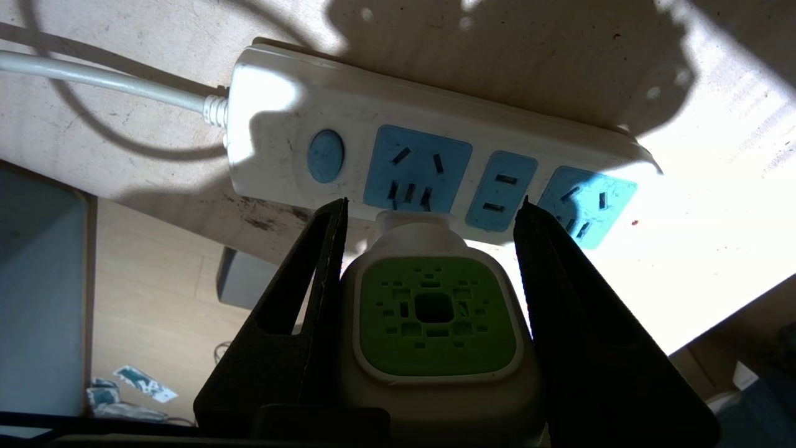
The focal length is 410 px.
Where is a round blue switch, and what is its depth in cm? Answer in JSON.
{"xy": [324, 156], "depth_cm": 14.8}
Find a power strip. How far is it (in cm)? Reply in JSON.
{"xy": [363, 135], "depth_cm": 14.4}
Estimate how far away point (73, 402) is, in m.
1.568
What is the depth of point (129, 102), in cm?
16.6
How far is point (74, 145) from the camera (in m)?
0.178
